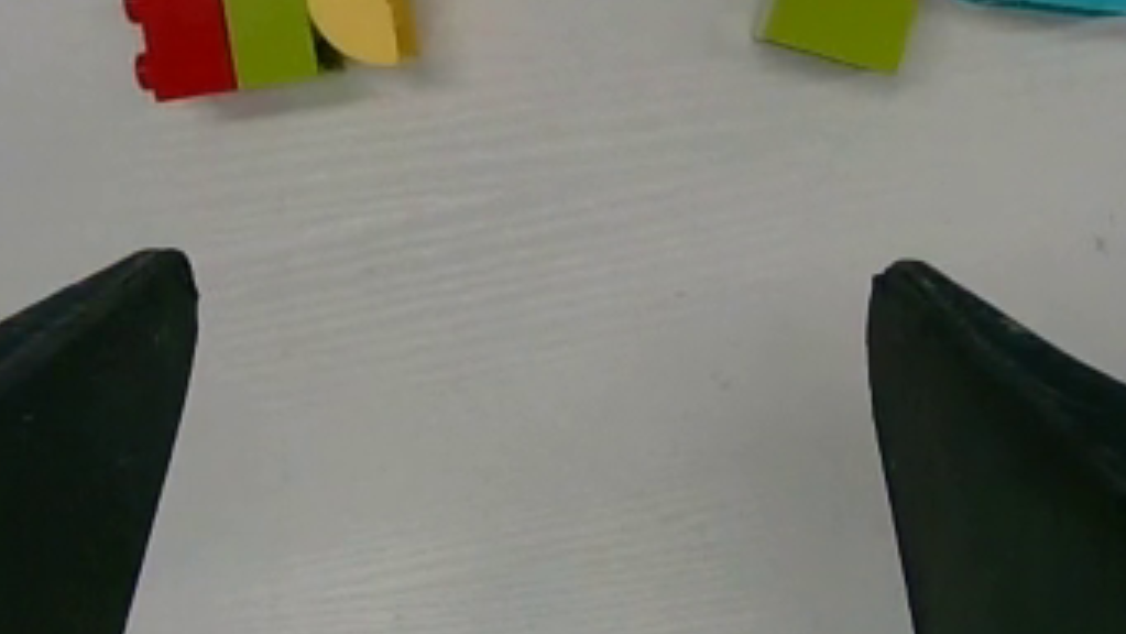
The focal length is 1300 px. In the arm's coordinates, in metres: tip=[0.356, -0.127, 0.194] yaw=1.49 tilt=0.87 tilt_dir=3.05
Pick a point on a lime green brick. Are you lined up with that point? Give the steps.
Lime green brick: pixel (827, 14)
Where the gripper would land if lowered vertically: (543, 193)
Gap right in the picture ~ 0.065 m
Gap up in the picture ~ 0.042 m
Picture right, in the arm's axes = (cos(yaw), sin(yaw)) = (cos(1.49), sin(1.49)) = (0.081, 0.997)
Picture up, in the arm's axes = (-sin(yaw), cos(yaw)) = (-0.997, 0.081)
Move = gap right * picture right + gap up * picture up = 0.065 * (0.081, 0.997) + 0.042 * (-0.997, 0.081) = (-0.037, 0.068) m
Goal = tip + move = (0.356, -0.127) + (-0.037, 0.068) = (0.319, -0.059) m
Length of the move = sqrt((-0.037)**2 + 0.068**2) = 0.077 m
Lined up (within 0.02 m)? 0.077 >= 0.02, so no
